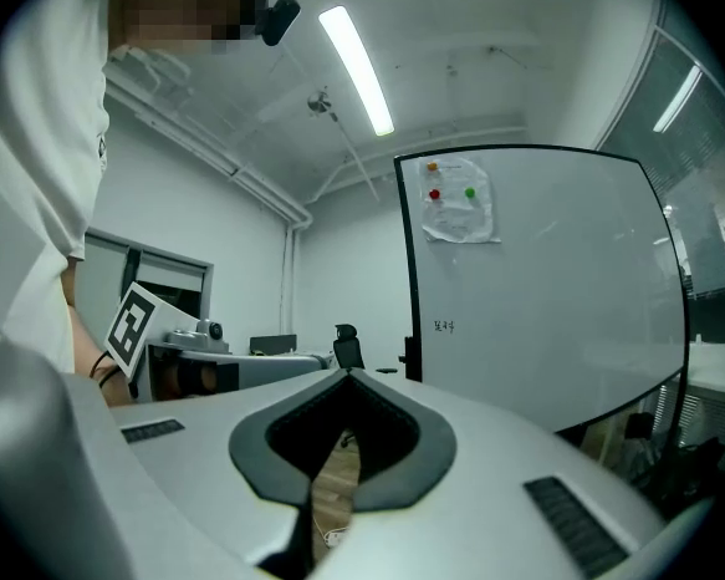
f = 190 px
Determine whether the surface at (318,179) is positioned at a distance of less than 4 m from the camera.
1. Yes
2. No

1

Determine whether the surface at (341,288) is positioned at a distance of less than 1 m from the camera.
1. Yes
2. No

2

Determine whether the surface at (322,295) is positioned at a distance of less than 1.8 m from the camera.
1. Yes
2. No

2

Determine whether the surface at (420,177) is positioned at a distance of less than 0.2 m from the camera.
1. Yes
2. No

2

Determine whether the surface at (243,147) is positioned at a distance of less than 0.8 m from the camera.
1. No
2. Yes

1

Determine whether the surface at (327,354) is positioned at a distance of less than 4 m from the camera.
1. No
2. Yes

2

